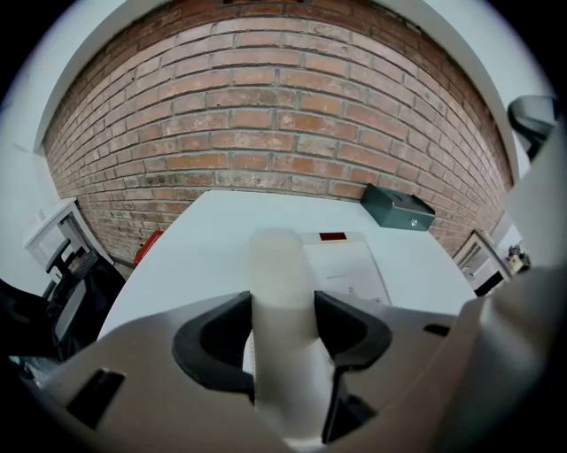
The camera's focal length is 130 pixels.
[request] I want to know how far the surface at [212, 164] is from the camera. (Unit: centimetres) No need to be exact.
[reply] 37cm
[request] The surface at [209, 169] or the surface at [229, 128]: which one is nearer the camera?
[reply] the surface at [229, 128]
[request] How far away from the viewer does the surface at [259, 171] sit? (Unit: centimetres) No need to be exact.
[reply] 39cm
[request] Taking depth into account, what's the distance between the surface at [210, 139] and the surface at [205, 188]? (Unit: centimetres) No need to be exact.
[reply] 17cm
[request] From this vantage point, how far off is the surface at [210, 139]? (Unit: centimetres) No need to be exact.
[reply] 32cm
